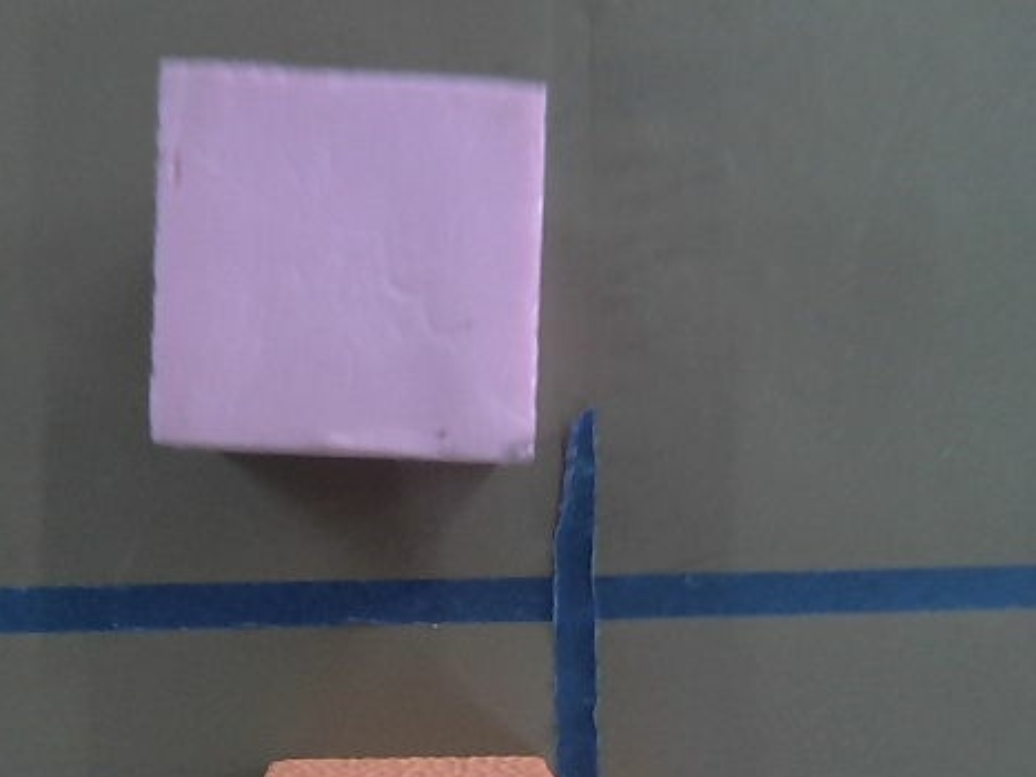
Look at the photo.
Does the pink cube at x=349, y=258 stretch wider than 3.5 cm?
yep
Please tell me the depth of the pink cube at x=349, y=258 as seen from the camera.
About 0.167 m.
